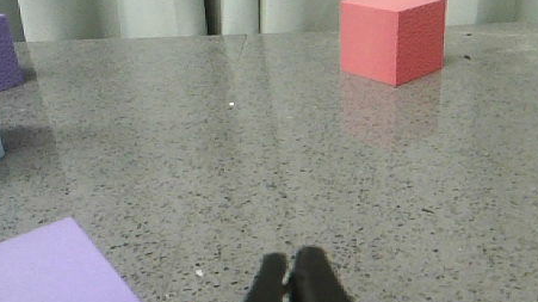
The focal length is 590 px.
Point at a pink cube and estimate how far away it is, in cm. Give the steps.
Pixel: (393, 29)
Edge pixels: (341, 38), (443, 38)
Apparent size = 443 − 341 = 102 px
Actual size ≈ 8.2 cm
Distance = focal length × actual size / apparent size = 590 × 8.2 / 102 = 47.4 cm
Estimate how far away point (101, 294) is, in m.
0.160
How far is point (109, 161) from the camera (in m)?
0.363
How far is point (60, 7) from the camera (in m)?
0.632
